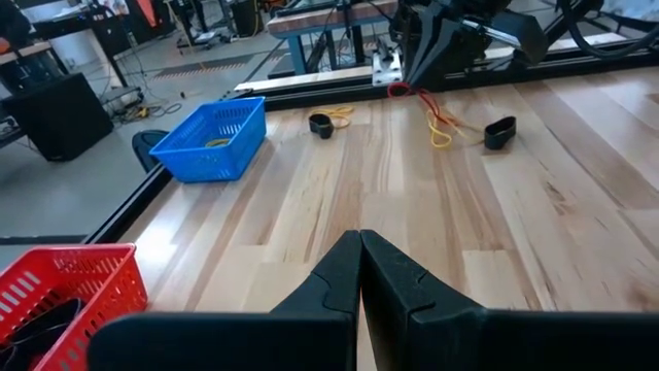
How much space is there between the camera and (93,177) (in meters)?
2.504

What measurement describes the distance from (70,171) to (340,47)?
2.411 m

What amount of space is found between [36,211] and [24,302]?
263.2 cm

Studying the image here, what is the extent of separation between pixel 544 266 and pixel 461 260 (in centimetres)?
5.9

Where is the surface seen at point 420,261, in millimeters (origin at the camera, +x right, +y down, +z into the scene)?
(74, 61, 278)

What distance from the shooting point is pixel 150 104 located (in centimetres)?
357.7

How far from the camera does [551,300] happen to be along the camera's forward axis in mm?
230

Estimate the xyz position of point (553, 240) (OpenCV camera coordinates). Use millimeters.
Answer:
(181, 43, 269)

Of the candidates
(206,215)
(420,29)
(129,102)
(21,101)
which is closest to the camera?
(206,215)

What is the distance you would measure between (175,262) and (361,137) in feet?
0.920

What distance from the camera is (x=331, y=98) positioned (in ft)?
1.901

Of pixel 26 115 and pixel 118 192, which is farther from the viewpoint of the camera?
pixel 26 115

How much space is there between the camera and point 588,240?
0.863 feet

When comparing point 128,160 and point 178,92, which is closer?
point 128,160

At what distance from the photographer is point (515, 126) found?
0.391m

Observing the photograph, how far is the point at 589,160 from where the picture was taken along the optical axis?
34.0 centimetres

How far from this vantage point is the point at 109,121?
321.3cm
